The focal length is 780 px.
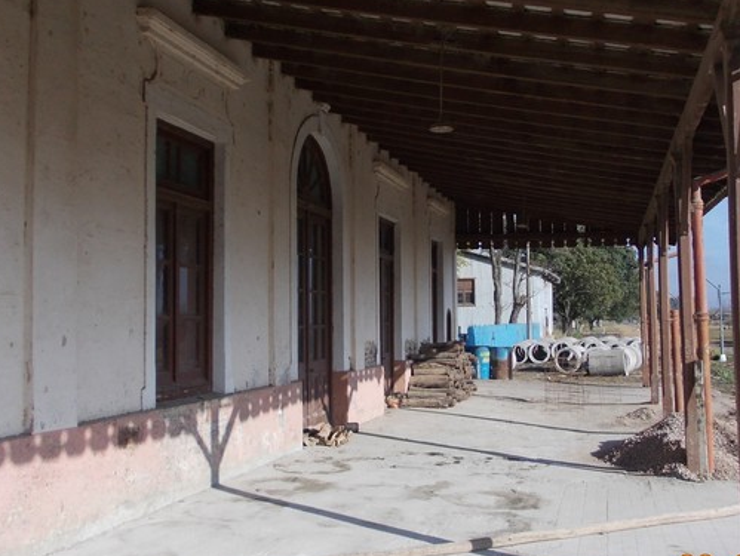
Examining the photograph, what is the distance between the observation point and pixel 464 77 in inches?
287

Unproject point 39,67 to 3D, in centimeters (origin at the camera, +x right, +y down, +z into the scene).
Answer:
(-195, -125, 470)

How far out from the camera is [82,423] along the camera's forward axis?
5.03 meters

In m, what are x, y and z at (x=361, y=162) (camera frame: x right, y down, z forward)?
(-0.12, -1.64, 11.09)

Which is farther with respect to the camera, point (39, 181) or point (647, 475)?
point (647, 475)

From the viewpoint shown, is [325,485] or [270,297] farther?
[270,297]

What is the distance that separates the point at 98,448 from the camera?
5.13 metres

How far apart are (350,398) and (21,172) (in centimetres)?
642

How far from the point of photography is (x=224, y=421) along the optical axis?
22.4ft

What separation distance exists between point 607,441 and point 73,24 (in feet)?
24.0

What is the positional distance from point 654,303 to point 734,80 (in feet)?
33.6

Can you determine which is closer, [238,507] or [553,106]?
[238,507]

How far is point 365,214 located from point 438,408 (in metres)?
3.53

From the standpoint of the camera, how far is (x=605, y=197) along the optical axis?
41.2 ft

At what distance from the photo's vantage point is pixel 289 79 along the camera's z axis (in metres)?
8.60

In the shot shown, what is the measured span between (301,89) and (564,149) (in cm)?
318

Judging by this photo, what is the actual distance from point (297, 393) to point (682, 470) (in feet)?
12.9

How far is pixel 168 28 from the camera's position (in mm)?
5979

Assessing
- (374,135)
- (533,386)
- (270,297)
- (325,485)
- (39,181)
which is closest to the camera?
(39,181)

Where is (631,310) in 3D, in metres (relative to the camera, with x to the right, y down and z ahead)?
(24.47, 3.06, 72.41)

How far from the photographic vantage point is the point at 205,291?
22.9 feet

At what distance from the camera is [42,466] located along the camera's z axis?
4.61 m

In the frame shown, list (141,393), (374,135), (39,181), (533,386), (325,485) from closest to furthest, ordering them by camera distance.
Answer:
(39,181), (141,393), (325,485), (374,135), (533,386)
